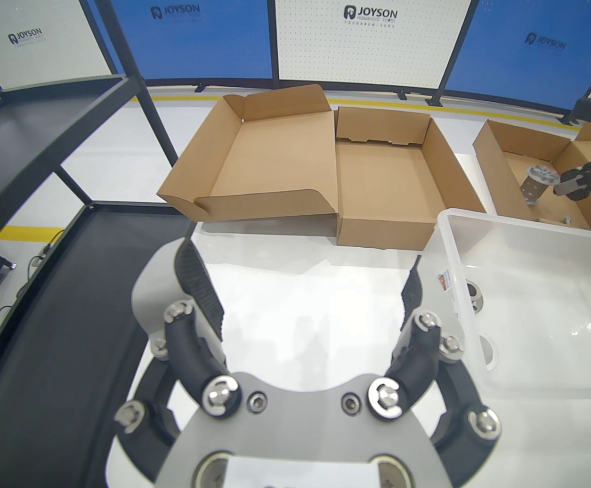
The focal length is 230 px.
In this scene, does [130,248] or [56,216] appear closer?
[130,248]

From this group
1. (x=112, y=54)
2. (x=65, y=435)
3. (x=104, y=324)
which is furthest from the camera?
(x=112, y=54)

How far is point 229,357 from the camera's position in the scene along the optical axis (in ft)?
0.850

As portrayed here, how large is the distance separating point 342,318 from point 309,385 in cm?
8.7

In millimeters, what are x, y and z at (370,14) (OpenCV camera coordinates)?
(513, -1568, 1439)

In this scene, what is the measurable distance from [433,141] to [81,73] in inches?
101.00

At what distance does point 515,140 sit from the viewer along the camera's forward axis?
48.6 centimetres

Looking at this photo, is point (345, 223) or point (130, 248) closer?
point (345, 223)

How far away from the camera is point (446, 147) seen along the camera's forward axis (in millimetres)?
419

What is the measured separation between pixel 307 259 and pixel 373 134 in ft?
1.143

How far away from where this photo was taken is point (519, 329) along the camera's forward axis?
277 millimetres

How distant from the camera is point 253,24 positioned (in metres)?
1.539

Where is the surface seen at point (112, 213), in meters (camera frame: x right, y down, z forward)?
(-0.541, -0.090, 0.641)

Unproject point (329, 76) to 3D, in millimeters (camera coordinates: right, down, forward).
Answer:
(284, -1390, 1832)

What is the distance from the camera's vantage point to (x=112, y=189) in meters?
1.168

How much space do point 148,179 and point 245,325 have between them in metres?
1.272

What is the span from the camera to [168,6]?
1.425 m

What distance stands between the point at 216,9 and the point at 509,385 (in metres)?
2.310

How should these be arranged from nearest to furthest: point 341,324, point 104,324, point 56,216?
point 341,324
point 104,324
point 56,216

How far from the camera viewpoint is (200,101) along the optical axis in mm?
1790

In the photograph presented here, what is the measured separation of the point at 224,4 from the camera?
1.436m

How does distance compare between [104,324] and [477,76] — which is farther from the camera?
[477,76]

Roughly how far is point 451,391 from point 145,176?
4.979 feet
